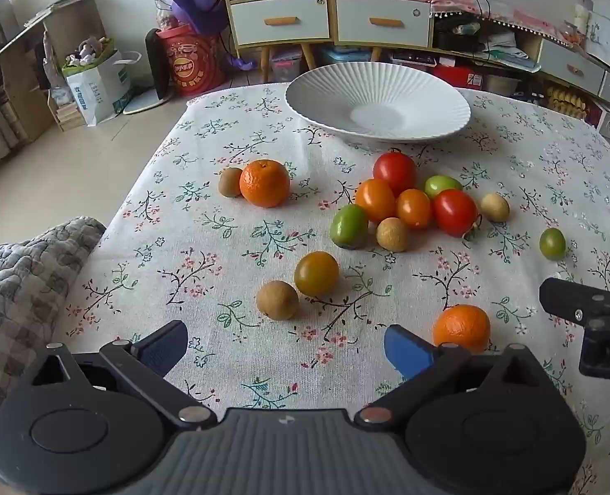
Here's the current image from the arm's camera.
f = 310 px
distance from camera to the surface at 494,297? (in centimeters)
Depth: 19.3 cm.
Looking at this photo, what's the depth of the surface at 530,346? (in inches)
That's 6.5 in.
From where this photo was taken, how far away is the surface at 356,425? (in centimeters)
Its depth is about 5.5 cm.
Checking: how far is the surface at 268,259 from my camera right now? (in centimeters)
About 22.8 cm.
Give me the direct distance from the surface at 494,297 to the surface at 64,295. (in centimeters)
approx 35.3 cm
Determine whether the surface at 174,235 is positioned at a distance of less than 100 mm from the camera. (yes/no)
No.
